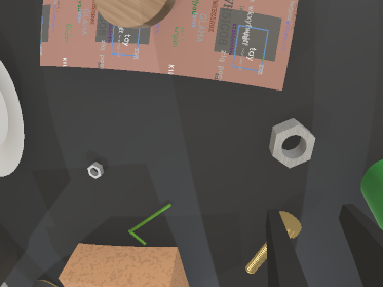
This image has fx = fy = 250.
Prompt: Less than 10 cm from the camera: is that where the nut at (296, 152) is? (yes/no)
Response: no

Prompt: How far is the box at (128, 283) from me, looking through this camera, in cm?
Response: 22 cm

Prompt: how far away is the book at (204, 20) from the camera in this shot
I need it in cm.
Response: 14 cm

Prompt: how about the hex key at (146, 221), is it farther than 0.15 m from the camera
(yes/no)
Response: yes

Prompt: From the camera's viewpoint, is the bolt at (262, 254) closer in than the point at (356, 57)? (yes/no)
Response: no

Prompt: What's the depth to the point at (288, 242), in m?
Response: 0.08 m

